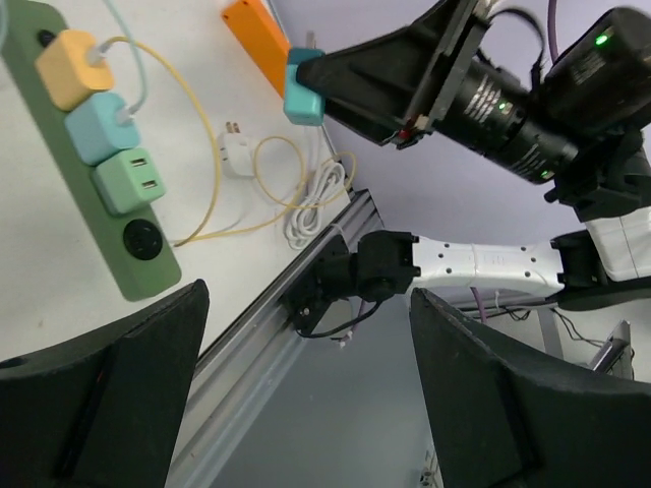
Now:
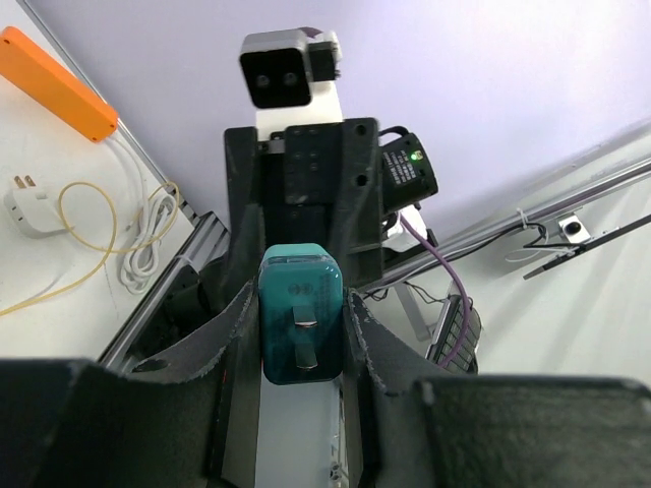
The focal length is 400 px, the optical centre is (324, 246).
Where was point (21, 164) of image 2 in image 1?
[233, 111]
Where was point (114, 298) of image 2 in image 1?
[277, 248]
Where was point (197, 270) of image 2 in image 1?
[346, 242]
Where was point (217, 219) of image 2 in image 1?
[370, 197]
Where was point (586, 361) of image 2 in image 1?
out of view
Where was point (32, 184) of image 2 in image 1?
[237, 131]
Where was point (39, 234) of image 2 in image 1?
[234, 175]
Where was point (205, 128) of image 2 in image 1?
hidden
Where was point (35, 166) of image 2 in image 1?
[243, 116]
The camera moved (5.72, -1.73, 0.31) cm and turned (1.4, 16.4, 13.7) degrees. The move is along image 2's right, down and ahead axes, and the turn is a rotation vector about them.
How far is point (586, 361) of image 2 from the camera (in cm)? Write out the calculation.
Match in image 1: out of view, so can't triangulate
Depth by eye ~ 108.2 cm
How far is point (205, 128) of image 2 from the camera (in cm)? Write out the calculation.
Match in image 1: hidden, so can't triangulate
Depth by eye ~ 72.2 cm
